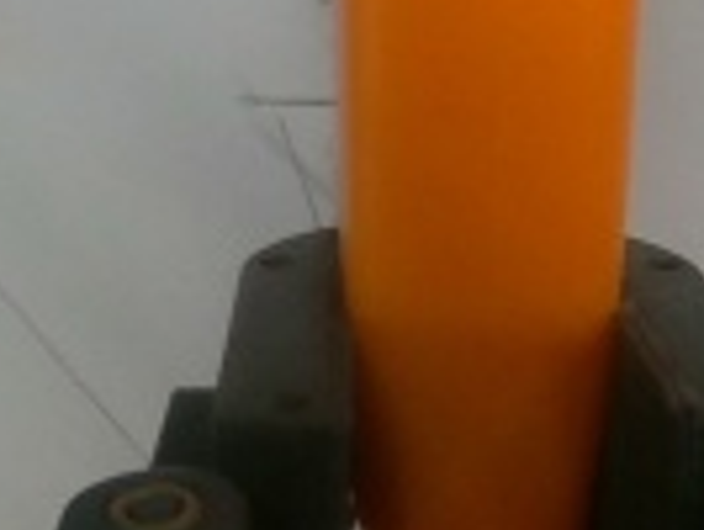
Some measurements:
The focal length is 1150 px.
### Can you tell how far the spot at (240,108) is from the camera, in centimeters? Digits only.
16.4

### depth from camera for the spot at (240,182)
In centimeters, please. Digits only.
16.4

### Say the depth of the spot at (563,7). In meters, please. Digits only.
0.081

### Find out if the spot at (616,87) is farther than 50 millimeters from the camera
Yes.

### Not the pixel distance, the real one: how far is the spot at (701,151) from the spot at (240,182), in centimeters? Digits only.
6.3

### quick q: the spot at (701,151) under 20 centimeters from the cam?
Yes.

